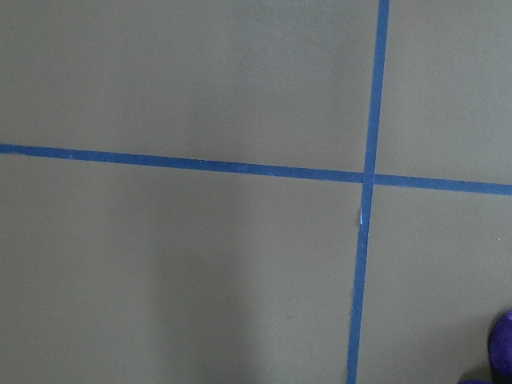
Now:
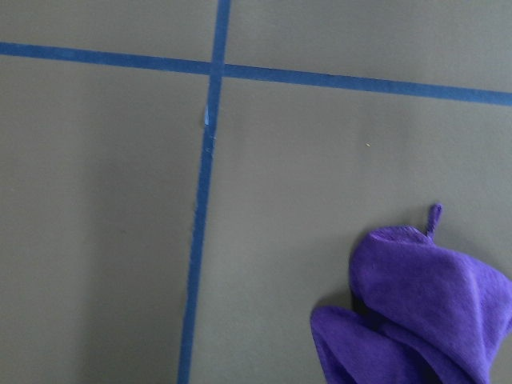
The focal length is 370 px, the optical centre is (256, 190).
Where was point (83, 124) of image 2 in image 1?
[256, 225]
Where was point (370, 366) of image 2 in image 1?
out of view
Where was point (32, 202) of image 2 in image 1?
[210, 292]
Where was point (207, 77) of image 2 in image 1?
[361, 185]
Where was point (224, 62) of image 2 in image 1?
[374, 172]
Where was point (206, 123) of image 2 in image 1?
[361, 223]
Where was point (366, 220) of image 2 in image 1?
[500, 303]
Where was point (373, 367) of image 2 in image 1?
out of view
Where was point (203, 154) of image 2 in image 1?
[359, 249]
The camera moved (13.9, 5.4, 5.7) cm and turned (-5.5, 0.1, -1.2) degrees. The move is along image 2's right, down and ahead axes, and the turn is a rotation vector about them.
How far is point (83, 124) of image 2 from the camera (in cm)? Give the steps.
Same point in image 1: (256, 225)
Lens distortion: small
Corrected for the turn = (256, 225) rotated by (5.5, -0.1, 1.2) degrees = (255, 189)
Parallax in x = 255 - 83 = 172 px
Pixels from centre = 255 - 256 = -1 px
Depth = (focal length * move right - pixels from centre * move ahead) / parallax = (370 * 13.9 - (-1) * 5.7) / 172 = (5143 - (-5.7)) / 172 = 5148.7 / 172 = 29.9 cm
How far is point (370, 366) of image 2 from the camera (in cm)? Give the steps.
Same point in image 1: out of view, so can't triangulate
Depth ≈ 25.4 cm
